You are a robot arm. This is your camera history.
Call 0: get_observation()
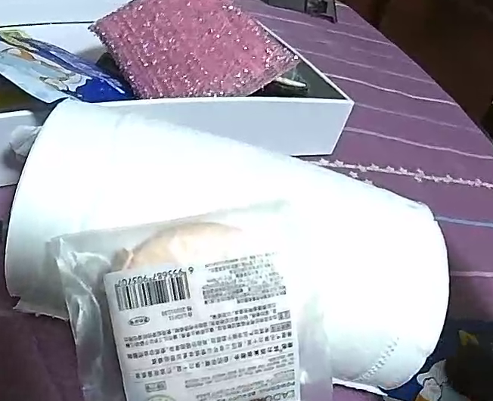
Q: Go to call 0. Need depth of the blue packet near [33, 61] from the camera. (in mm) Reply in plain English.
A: It's roughly 206 millimeters from the lens.
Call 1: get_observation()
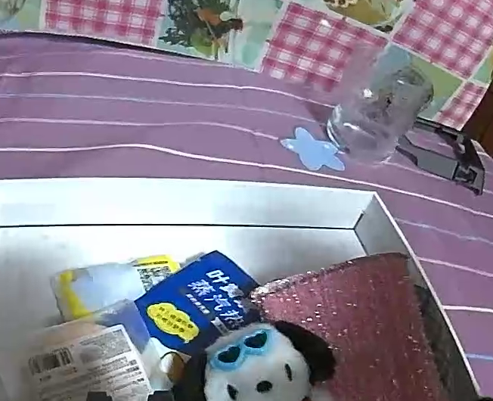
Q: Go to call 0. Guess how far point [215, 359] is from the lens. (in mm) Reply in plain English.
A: Looks like 119 millimeters.
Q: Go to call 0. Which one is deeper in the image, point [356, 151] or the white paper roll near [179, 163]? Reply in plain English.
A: The more distant is point [356, 151].
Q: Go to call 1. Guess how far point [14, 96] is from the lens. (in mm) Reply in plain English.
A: Point [14, 96] sits about 378 millimeters away.
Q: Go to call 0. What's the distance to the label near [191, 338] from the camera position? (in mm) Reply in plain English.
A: The label near [191, 338] sits about 118 millimeters away.
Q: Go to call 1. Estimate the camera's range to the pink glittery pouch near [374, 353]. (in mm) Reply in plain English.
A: The camera is 203 millimeters from the pink glittery pouch near [374, 353].
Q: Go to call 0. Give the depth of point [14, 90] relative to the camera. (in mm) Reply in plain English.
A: Estimated at 208 millimeters.
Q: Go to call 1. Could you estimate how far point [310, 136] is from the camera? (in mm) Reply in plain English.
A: 449 millimeters from the camera.
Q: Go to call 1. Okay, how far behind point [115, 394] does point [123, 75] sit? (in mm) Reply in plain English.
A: Point [123, 75] is 270 millimeters farther back.
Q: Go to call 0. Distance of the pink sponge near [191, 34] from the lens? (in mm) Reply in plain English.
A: I'd estimate 240 millimeters.
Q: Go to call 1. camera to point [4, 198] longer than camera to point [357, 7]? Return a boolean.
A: False
